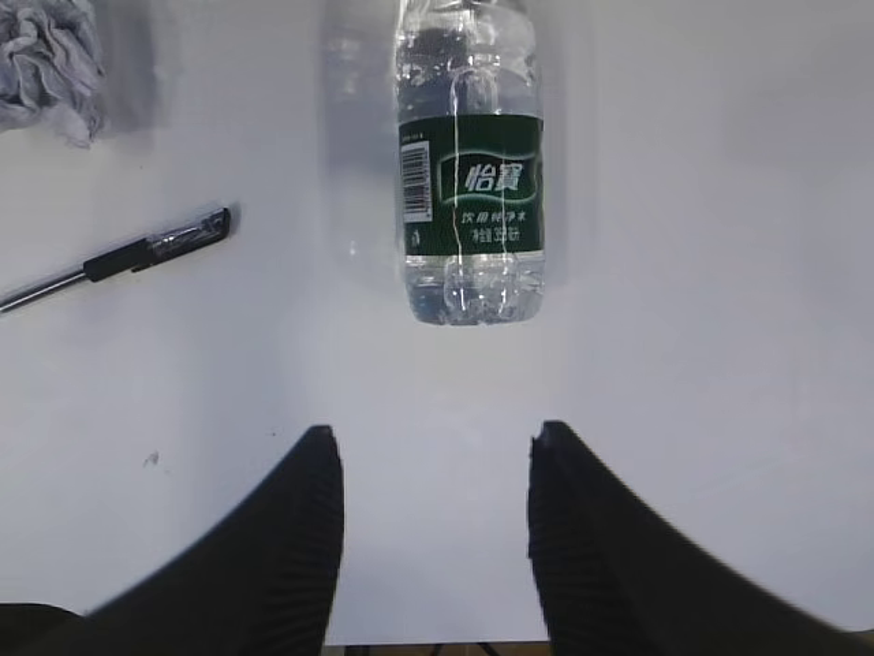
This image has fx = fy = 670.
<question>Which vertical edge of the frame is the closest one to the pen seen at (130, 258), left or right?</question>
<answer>left</answer>
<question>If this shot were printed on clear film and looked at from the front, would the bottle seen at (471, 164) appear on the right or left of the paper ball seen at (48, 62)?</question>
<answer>right</answer>
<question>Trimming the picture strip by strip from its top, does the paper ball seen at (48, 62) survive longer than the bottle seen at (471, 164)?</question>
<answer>no</answer>
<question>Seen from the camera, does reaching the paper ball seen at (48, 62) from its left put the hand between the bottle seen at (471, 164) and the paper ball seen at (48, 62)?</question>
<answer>no</answer>
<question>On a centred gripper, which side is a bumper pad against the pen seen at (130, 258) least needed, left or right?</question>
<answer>right</answer>
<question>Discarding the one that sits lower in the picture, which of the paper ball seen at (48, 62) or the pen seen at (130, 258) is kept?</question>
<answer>the paper ball</answer>
